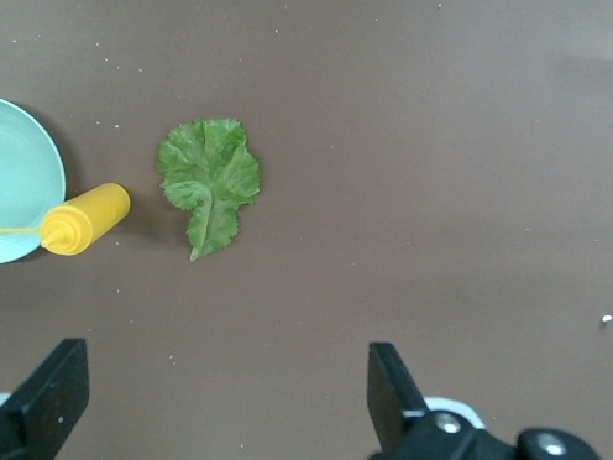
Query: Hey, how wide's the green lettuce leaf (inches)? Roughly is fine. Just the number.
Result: 4
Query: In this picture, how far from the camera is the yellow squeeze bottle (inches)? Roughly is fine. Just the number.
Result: 17
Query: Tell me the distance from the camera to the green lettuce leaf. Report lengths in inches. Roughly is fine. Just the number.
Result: 22
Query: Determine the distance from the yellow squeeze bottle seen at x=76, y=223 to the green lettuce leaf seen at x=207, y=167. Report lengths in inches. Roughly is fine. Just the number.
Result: 7
